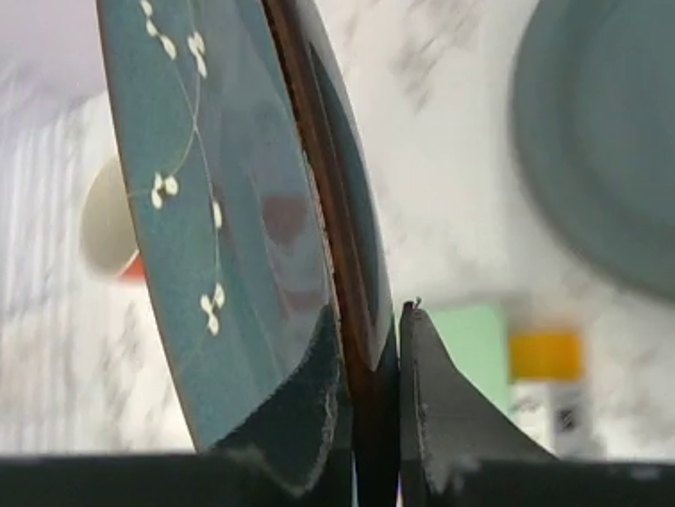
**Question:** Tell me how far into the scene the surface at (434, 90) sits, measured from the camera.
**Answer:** The surface at (434, 90) sits about 0.426 meters away.

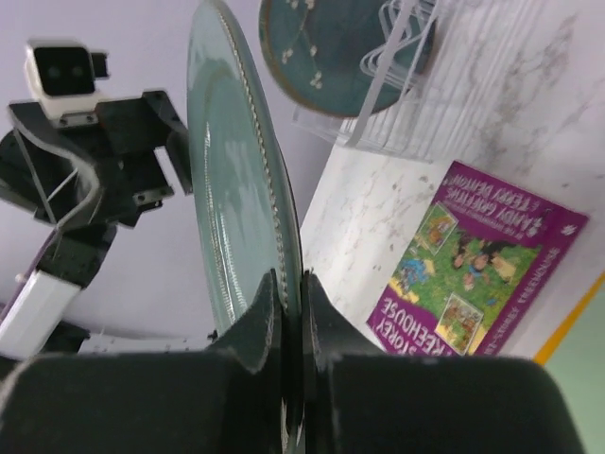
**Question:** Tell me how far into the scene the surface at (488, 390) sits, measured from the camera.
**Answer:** The surface at (488, 390) sits about 0.032 meters away.

